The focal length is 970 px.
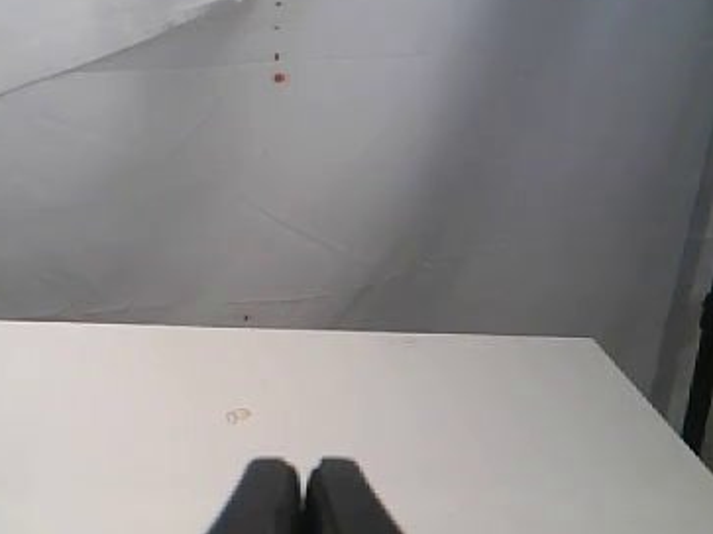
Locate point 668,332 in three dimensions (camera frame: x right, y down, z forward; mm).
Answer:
(344, 74, 1102)

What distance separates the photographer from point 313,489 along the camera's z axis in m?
0.10

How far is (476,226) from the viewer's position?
1.02 m

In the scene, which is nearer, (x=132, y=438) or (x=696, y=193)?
(x=132, y=438)

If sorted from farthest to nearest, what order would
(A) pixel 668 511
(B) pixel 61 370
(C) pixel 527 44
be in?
(C) pixel 527 44 → (B) pixel 61 370 → (A) pixel 668 511

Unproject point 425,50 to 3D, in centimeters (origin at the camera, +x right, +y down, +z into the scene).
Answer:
(6.5, -20.9, 95.3)

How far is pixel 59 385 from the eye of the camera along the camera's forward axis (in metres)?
0.60

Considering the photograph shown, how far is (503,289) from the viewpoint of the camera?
1.05 m

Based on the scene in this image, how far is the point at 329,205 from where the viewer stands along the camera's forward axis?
986 millimetres

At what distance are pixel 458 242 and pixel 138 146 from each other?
343 mm

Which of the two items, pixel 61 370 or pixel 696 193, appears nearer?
pixel 61 370

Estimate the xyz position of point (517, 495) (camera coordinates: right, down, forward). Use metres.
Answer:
(0.090, 0.128, 0.545)

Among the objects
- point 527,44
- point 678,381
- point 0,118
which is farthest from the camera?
point 678,381

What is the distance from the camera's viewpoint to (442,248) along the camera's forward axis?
102.2 centimetres

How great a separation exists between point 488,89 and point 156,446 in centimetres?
56.4

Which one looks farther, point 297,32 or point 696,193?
point 696,193

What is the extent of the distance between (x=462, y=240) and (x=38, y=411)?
556 mm

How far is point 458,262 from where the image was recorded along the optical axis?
1.03 meters

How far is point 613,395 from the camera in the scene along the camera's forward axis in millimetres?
680

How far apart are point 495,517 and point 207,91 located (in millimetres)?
552

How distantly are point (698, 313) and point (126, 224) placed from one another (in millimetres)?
618

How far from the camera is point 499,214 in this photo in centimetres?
102.0

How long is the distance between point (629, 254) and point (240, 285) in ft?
1.36
